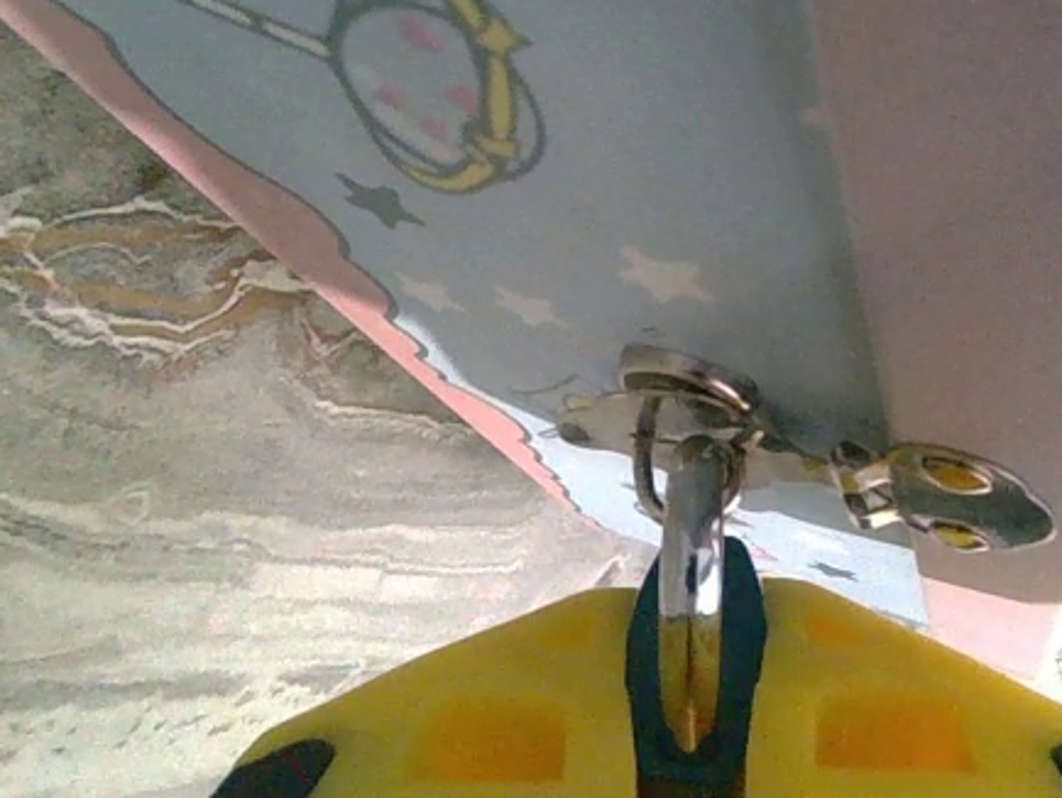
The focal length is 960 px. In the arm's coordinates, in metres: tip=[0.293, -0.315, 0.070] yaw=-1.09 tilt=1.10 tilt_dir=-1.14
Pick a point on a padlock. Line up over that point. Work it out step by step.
Padlock: at (664, 674)
Spot straight below the gripper: (285, 475)
Offset right in the picture ≈ -0.012 m, ignoring height (the point only appears right of the landing spot because of the viewpoint)
Offset up in the picture ≈ 0.011 m, ignoring height (the point only appears below the landing spot because of the viewpoint)
Picture right, in the arm's axes = (cos(yaw), sin(yaw)) = (cos(-1.09), sin(-1.09)) = (0.462, -0.887)
Picture up, in the arm's axes = (-sin(yaw), cos(yaw)) = (0.887, 0.462)
Move = offset right · picture right + offset up · picture up = -0.012 · (0.462, -0.887) + 0.011 · (0.887, 0.462) = (0.004, 0.016) m
Target = tip + move = (0.293, -0.315) + (0.004, 0.016) = (0.297, -0.299) m
Distance to move = √(0.004² + 0.016²) = 0.016 m
Already lined up (within 0.02 m)? 0.016 < 0.02, so yes
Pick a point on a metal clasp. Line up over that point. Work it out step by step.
Metal clasp: at (945, 490)
Spot straight below the gripper: (285, 475)
Offset right in the picture ≈ 0.012 m
Offset up in the picture ≈ 0.017 m
Picture right, in the arm's axes = (cos(yaw), sin(yaw)) = (cos(-1.09), sin(-1.09)) = (0.462, -0.887)
Picture up, in the arm's axes = (-sin(yaw), cos(yaw)) = (0.887, 0.462)
Move = offset right · picture right + offset up · picture up = 0.012 · (0.462, -0.887) + 0.017 · (0.887, 0.462) = (0.021, -0.003) m
Target = tip + move = (0.293, -0.315) + (0.021, -0.003) = (0.314, -0.318) m
Distance to move = √(0.021² + (-0.003)²) = 0.021 m
Already lined up (within 0.02 m)? 0.021 ≥ 0.02, so no
